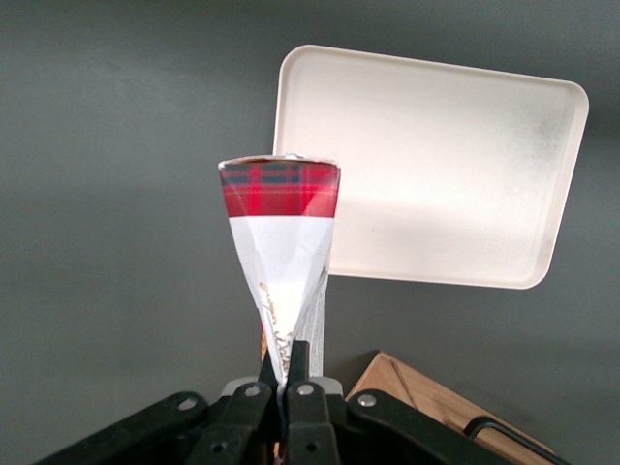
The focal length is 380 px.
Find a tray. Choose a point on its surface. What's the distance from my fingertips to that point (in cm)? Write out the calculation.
Where the fingertips would meet: at (284, 357), depth ≈ 16.3 cm
Tray: at (455, 157), depth ≈ 46.4 cm
Ahead = object depth - fingertip depth = 46.4 - 16.3 = 30.1 cm
Right of the fingertips ≈ 18.9 cm
Down from the fingertips ≈ -15.1 cm
Distance = √(ahead² + right² + down²) = √(30.1² + 18.9² + (-15.1)²) = 38.6 cm
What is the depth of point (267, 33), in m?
0.417
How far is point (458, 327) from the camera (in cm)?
51.8
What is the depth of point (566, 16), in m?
0.435
